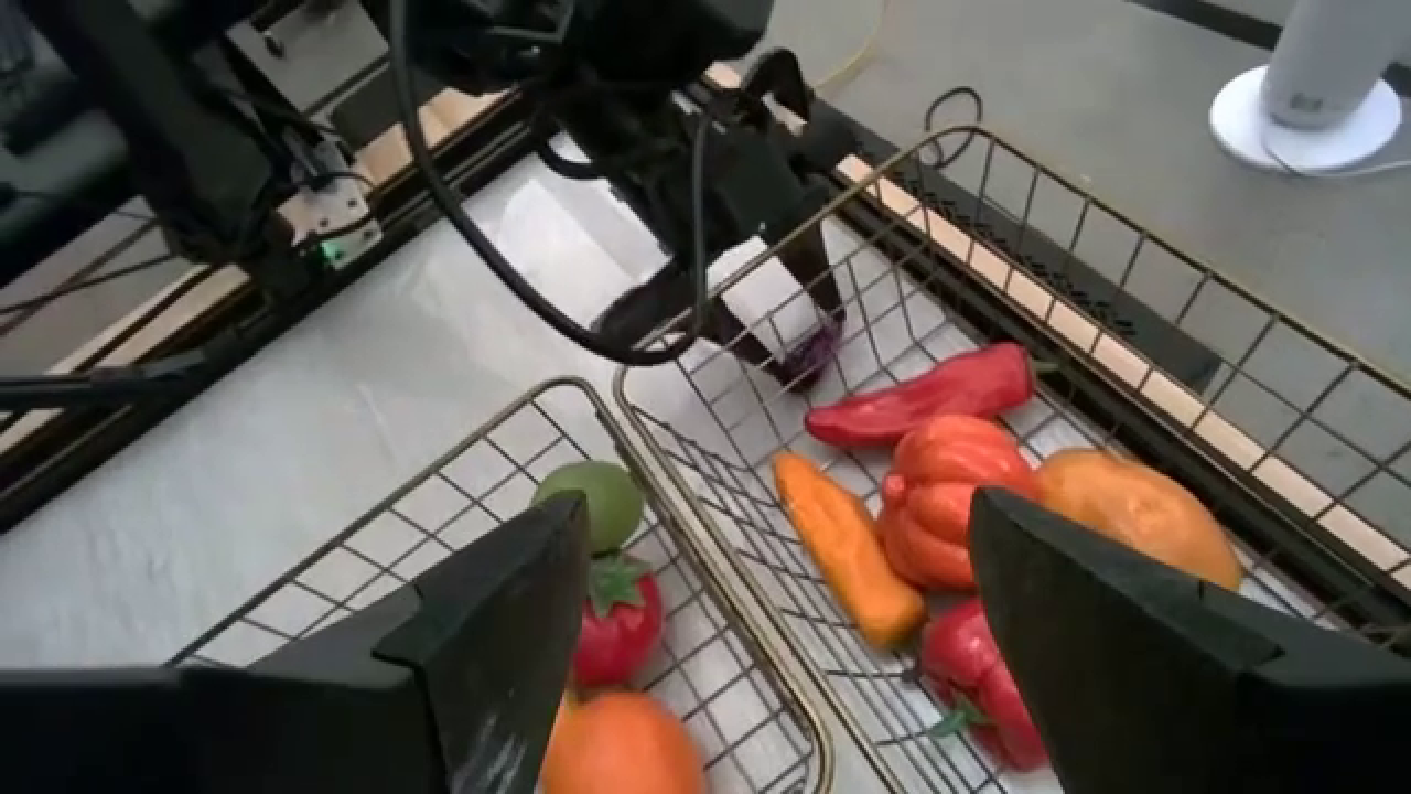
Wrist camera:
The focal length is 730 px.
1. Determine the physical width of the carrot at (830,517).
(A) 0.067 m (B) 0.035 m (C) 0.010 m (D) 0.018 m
(B) 0.035 m
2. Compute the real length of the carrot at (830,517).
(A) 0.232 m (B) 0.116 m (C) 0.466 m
(B) 0.116 m
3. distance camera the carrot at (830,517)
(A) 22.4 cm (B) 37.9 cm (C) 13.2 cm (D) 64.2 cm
(B) 37.9 cm
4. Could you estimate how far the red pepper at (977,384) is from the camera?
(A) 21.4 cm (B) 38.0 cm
(B) 38.0 cm
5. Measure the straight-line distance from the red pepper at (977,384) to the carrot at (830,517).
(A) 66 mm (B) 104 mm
(B) 104 mm
